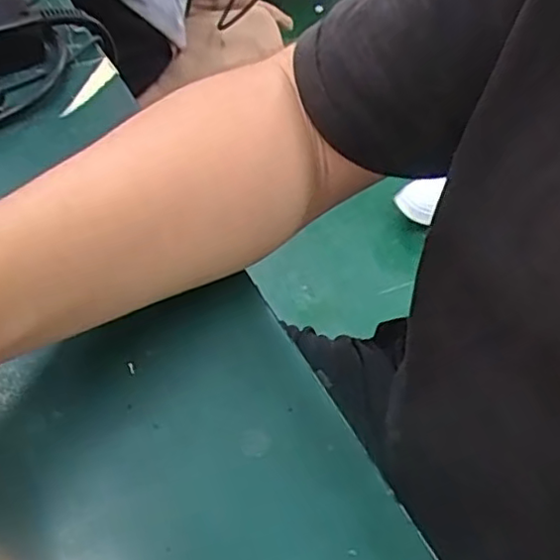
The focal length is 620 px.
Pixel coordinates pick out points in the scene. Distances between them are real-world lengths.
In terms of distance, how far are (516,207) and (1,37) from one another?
314mm

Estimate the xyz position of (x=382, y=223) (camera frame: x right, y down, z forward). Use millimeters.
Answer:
(70, -38, 443)

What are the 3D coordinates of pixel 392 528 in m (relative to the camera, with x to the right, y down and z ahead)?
(0.046, 0.101, 0.247)

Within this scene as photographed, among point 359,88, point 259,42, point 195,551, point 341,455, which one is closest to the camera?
point 195,551

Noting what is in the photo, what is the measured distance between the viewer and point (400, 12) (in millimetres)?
274

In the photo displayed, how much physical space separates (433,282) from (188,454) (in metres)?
0.153

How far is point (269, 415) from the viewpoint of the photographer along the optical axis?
27.2 cm

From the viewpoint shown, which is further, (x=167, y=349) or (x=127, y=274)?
(x=167, y=349)

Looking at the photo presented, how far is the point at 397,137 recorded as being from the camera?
11.96 inches

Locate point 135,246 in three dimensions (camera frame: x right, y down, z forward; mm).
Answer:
(-58, -13, 244)

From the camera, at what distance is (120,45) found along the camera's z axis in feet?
2.431

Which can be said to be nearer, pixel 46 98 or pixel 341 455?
pixel 341 455

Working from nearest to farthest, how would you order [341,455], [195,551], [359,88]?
[195,551], [341,455], [359,88]

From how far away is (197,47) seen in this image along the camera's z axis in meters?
0.908

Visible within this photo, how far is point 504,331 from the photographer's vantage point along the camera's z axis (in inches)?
11.72

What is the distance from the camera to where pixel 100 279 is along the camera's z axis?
0.781ft

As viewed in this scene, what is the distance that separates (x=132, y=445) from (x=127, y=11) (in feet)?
2.060

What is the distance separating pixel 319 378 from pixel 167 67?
650mm

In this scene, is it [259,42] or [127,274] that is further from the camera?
[259,42]

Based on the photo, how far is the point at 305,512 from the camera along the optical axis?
0.804 ft

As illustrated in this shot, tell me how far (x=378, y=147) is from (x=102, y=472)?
0.645 ft

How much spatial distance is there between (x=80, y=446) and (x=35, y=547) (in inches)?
1.75

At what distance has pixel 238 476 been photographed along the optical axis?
0.827 feet
